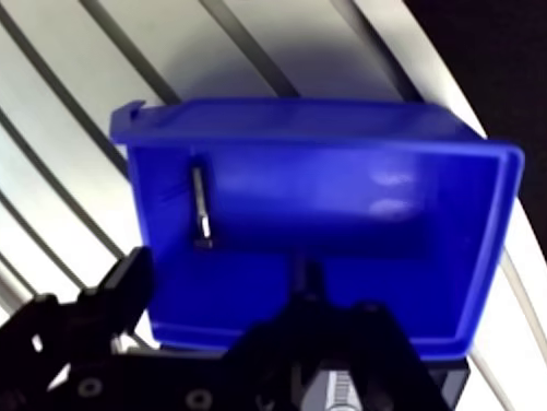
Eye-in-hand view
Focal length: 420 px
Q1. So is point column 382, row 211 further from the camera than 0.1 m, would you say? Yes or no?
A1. Yes

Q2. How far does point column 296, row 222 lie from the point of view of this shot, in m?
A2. Looking through the camera, point column 296, row 222 is about 0.234 m away.

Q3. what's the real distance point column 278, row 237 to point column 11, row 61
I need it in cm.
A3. The real-world distance between point column 278, row 237 and point column 11, row 61 is approximately 19.9 cm.

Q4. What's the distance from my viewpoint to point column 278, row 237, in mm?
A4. Seen from the camera, point column 278, row 237 lies at a depth of 238 mm.

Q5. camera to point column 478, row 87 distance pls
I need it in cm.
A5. The camera sees point column 478, row 87 at a depth of 100.4 cm.

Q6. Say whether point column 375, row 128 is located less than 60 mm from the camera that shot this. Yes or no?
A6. No

